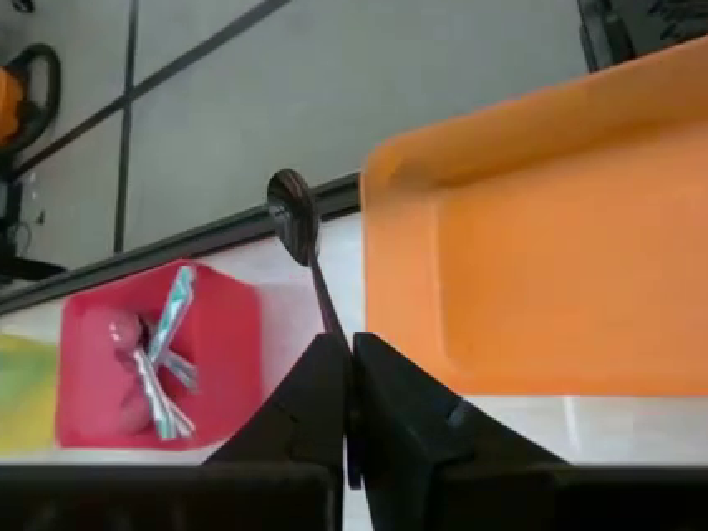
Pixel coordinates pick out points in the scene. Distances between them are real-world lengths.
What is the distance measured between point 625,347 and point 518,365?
0.162ft

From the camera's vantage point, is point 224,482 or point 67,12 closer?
point 224,482

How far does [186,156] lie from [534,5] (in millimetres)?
1228

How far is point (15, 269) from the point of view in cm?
72.3

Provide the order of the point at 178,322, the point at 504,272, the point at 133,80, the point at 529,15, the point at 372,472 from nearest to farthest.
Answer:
the point at 372,472
the point at 504,272
the point at 178,322
the point at 529,15
the point at 133,80

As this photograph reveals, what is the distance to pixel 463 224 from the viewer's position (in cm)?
31.6

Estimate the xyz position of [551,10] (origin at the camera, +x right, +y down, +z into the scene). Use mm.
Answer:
(430, -562, 1228)

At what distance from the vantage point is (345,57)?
1.55 meters

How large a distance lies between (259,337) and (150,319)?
12.9 cm

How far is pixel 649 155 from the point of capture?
266 millimetres

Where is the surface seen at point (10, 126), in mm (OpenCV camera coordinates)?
(-1874, -758, 2704)

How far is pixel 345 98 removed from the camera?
1524mm

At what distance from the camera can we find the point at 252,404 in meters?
0.37

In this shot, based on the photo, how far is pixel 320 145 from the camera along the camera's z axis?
5.071ft

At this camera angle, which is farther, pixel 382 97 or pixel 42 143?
pixel 42 143

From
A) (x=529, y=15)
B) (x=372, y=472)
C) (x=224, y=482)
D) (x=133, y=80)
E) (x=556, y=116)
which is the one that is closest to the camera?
(x=224, y=482)

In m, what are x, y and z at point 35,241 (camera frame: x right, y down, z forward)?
(-1.627, -0.122, 2.555)

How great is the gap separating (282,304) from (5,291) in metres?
0.47

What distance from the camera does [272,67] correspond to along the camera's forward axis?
67.83 inches

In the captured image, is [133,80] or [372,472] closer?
[372,472]

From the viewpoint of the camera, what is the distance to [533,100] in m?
0.24

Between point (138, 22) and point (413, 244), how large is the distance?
2469mm

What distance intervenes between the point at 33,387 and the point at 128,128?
1.92 metres
